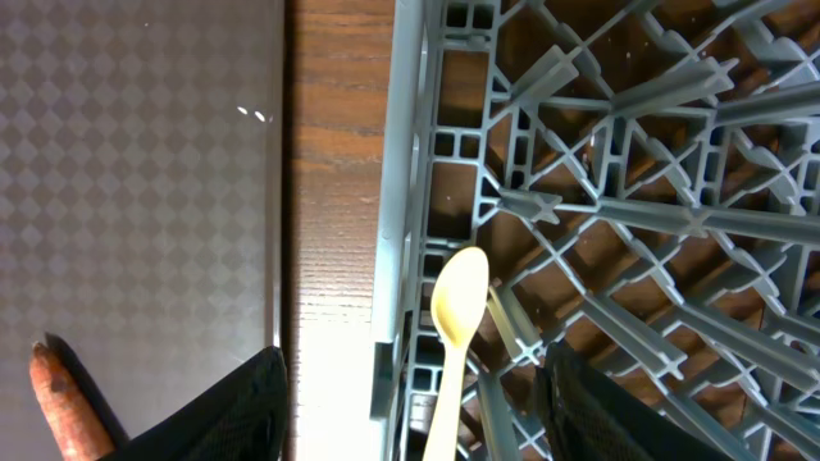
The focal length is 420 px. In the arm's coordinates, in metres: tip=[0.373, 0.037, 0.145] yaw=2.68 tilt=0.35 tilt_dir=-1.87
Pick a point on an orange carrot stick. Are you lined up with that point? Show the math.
Orange carrot stick: at (81, 436)
Going straight down, the gripper lands at: (420, 278)
Offset right in the image ≈ -0.209 m
Offset up in the image ≈ -0.107 m
Image right, in the arm's axes = (cos(yaw), sin(yaw)) = (cos(2.68), sin(2.68)) = (-0.895, 0.445)
Image up, in the arm's axes = (-sin(yaw), cos(yaw)) = (-0.445, -0.895)
Move = offset right × image right + offset up × image up = -0.209 × (-0.895, 0.445) + (-0.107) × (-0.445, -0.895) = (0.235, 0.003) m
Target = tip + move = (0.373, 0.037) + (0.235, 0.003) = (0.608, 0.040) m
Length of the move = √(0.235² + 0.003²) = 0.235 m
Lined up (within 0.02 m)? 0.235 ≥ 0.02, so no
